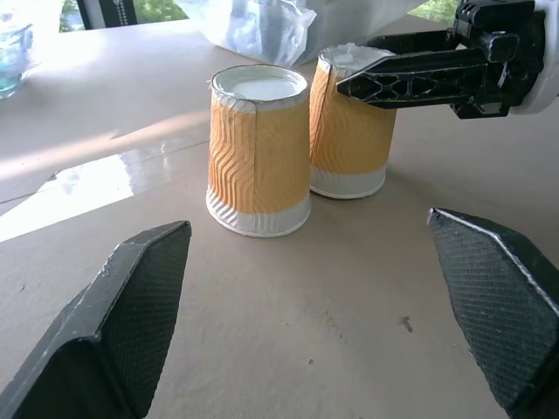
Q1. Need depth of the point at (356, 198) from the camera.
(A) 6 cm
(B) 25 cm
(C) 15 cm
(D) 9 cm
A1. B

Q2. Is it the point at (32, 227) or the point at (303, 397) that's closer to the camera?
(A) the point at (32, 227)
(B) the point at (303, 397)
A2. B

Q3. Along the optical axis, what's the offset from the point at (114, 372) to the point at (484, 74)?
(A) 6 cm
(B) 12 cm
A3. B

Q4. What distance separates the point at (107, 82) from the camera?
(A) 9 cm
(B) 20 cm
(C) 4 cm
(D) 42 cm
A4. D

Q5. How far back from the lens is the point at (278, 380)?
(A) 4 cm
(B) 6 cm
(C) 15 cm
(D) 10 cm
A5. C

